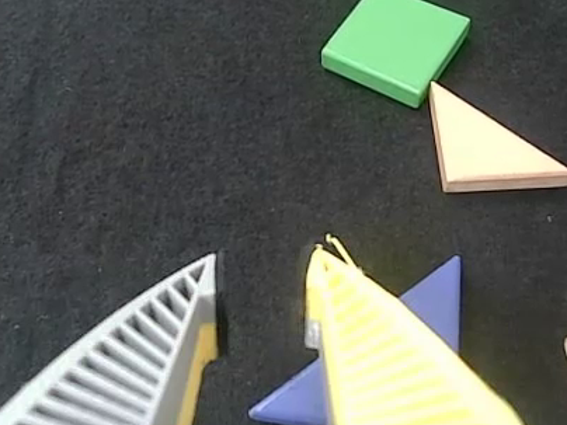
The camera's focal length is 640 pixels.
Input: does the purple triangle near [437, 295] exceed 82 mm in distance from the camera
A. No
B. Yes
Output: B.
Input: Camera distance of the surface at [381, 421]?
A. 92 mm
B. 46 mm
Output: A.
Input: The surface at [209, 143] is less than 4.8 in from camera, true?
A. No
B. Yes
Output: A.
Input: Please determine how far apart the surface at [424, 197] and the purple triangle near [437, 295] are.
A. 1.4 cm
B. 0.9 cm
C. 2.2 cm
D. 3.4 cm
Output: D.
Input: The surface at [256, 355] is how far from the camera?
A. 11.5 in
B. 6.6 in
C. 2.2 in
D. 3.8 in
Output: B.
